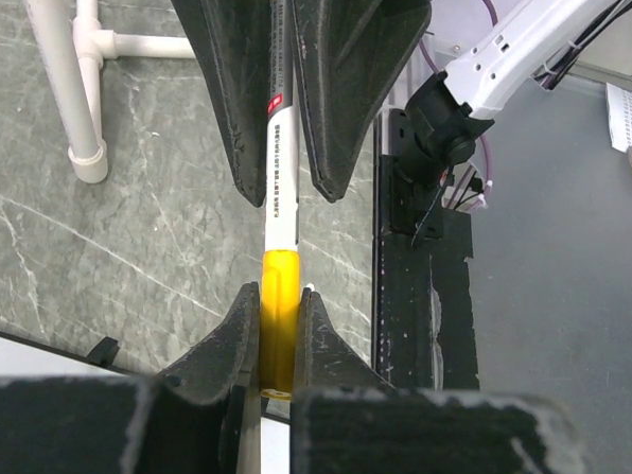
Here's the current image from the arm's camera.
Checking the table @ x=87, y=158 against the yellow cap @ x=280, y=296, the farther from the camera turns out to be the table.
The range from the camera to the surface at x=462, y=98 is 0.478 m.
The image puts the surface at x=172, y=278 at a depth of 0.478 m.
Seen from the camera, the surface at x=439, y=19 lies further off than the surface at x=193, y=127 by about 0.183 m.
